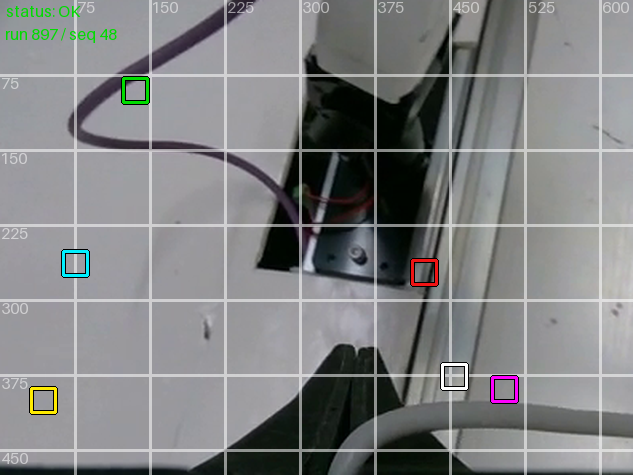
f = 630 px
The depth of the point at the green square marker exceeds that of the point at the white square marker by 7.1in.
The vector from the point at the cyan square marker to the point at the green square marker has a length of 6.4in.
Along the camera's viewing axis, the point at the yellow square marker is 19.3in out.
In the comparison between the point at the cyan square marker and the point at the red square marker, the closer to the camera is the point at the red square marker.
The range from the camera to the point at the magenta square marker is 15.2in.
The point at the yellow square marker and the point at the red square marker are 12.0in apart.
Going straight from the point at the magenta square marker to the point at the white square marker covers 1.3in.
